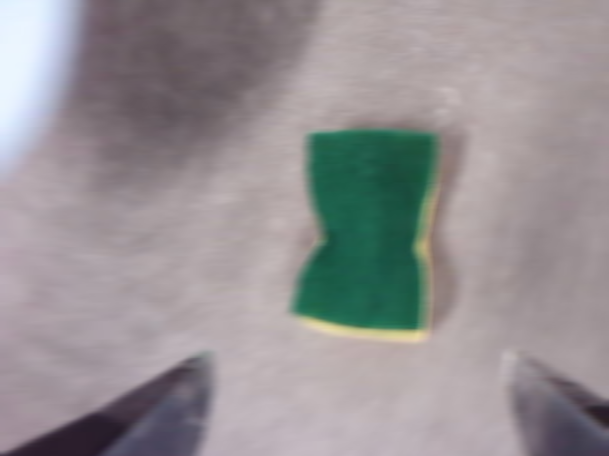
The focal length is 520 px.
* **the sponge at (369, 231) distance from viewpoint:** 0.256 meters
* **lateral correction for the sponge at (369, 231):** Right by 0.004 meters
